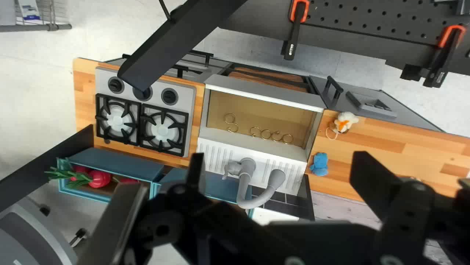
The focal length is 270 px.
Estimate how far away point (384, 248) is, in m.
0.073
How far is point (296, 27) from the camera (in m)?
0.536
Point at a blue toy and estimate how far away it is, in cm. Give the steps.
Position in the image: (318, 168)
Endpoints: (318, 152), (318, 176)
Size in the image = 176 - 152 = 24 px
Actual size ≈ 6.7 cm
Depth = focal length * actual size / size in the image = 270 * 6.7 / 24 = 75.4 cm
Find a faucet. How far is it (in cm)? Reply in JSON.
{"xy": [242, 168], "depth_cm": 77.0}
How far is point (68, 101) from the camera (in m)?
1.534
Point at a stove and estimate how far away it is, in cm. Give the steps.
Position in the image: (144, 119)
Endpoints: (96, 103), (192, 122)
Size in the image = sqrt((192 - 96)^2 + (122 - 103)^2) = 98 px
Actual size ≈ 29.0 cm
Depth = focal length * actual size / size in the image = 270 * 29.0 / 98 = 79.9 cm
